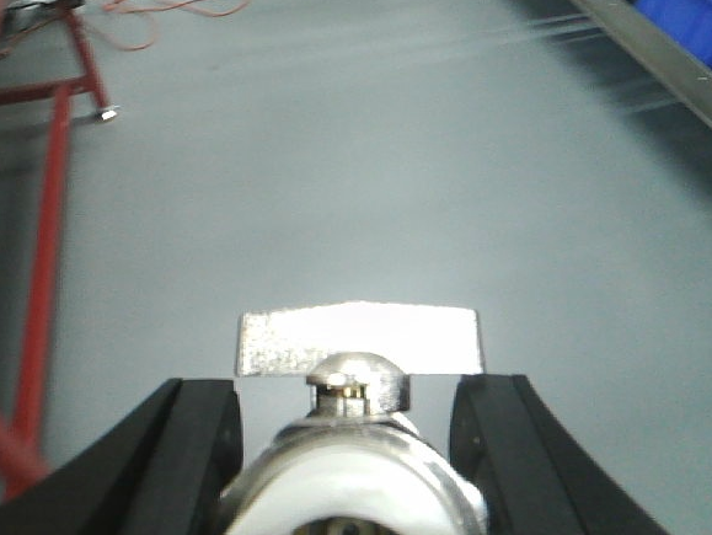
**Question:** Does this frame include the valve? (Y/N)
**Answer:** Y

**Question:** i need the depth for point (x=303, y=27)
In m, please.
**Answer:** 2.21 m

